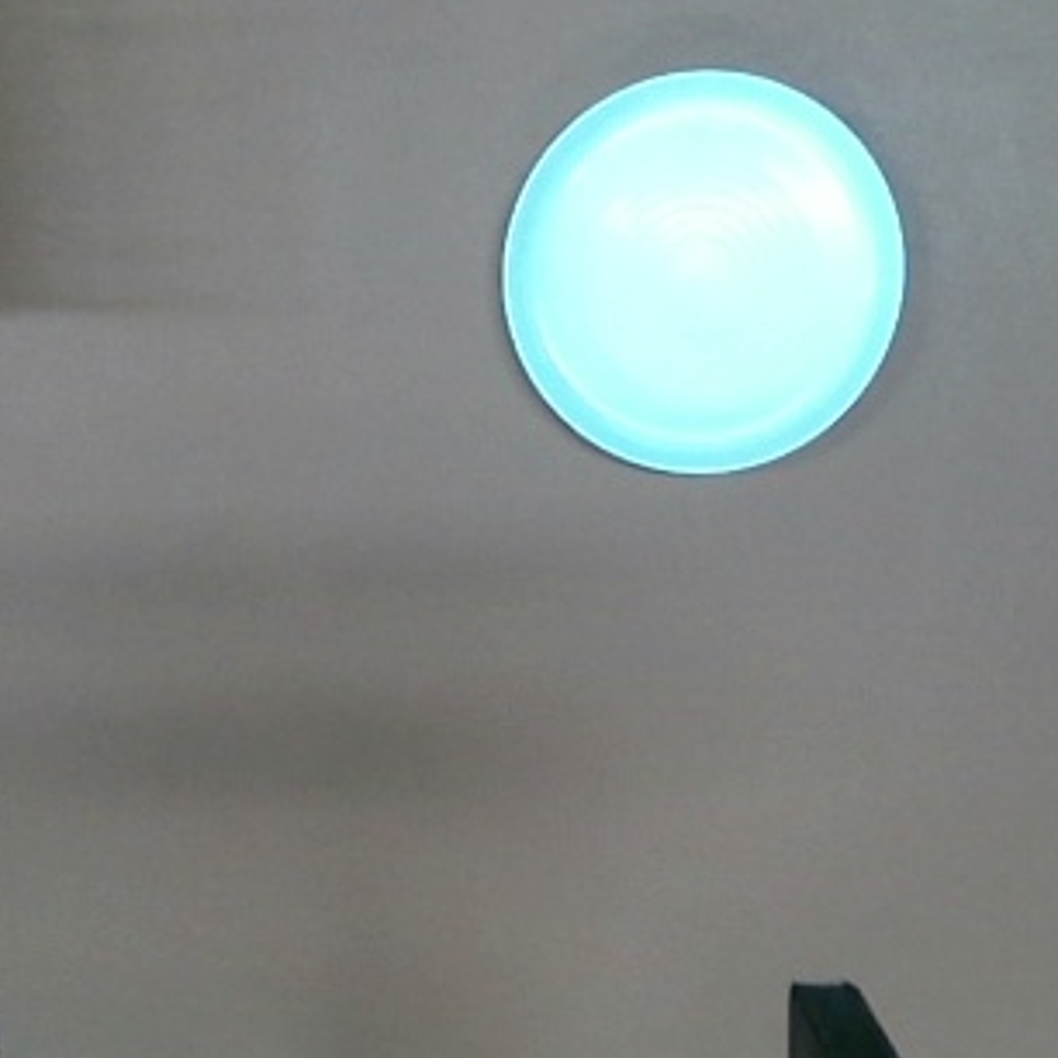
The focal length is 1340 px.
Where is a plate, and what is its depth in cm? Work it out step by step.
Position in the image: (707, 271)
Opposite edges: (705, 70), (705, 475)
Apparent size = 475 - 70 = 405 px
True size ≈ 18.7 cm
Depth = focal length * true size / apparent size = 1340 * 18.7 / 405 = 61.9 cm
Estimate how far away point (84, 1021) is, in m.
0.72
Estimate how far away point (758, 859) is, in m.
0.68
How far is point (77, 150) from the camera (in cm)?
65.2
